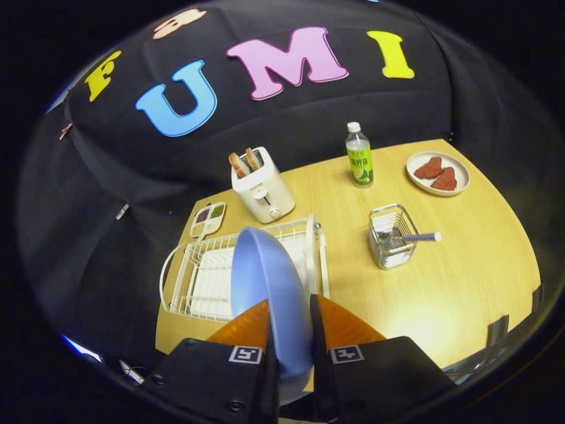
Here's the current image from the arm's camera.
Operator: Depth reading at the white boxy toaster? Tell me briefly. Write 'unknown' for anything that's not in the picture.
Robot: Estimated at 47.0 cm.
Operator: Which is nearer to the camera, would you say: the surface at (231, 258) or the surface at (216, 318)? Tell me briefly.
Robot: The surface at (216, 318) is nearer the lens.
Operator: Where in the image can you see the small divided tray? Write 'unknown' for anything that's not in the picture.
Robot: (208, 219)
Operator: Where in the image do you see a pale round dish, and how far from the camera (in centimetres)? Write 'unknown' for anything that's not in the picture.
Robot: (438, 172), 41.0 cm
